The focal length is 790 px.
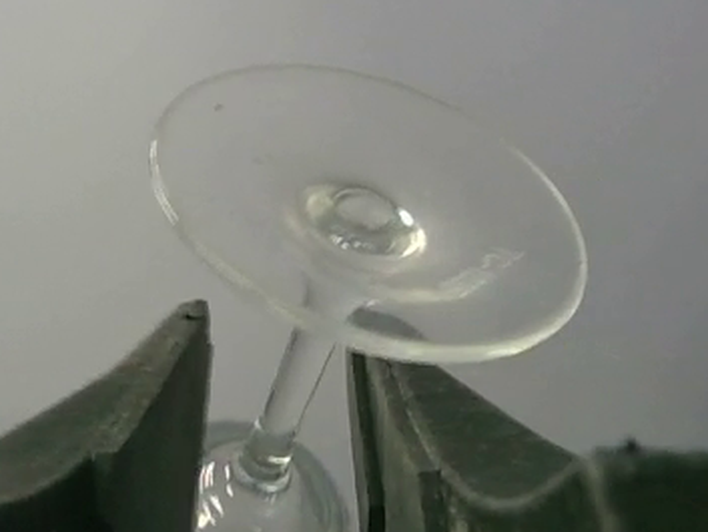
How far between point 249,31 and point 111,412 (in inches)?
19.22

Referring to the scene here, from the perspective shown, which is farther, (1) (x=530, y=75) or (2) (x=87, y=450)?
(1) (x=530, y=75)

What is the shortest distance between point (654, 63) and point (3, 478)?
58.6cm

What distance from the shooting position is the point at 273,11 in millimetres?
541

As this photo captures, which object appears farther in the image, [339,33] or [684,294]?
[684,294]

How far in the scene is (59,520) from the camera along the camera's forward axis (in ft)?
0.199

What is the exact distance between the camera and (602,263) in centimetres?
62.0

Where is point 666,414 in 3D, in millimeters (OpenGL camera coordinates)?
(255, -121, -663)

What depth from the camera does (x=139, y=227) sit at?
584 millimetres

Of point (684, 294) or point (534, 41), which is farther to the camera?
point (684, 294)

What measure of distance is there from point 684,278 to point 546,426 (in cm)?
16.2

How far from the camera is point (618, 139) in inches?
23.23

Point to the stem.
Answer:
[295,386]

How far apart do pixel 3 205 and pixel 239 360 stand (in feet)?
0.693

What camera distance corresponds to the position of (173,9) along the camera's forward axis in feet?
1.749

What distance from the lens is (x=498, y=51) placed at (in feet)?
1.857

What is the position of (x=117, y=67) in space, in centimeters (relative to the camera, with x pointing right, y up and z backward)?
(-16.9, 14.1, -54.4)

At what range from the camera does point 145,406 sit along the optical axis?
0.095 meters
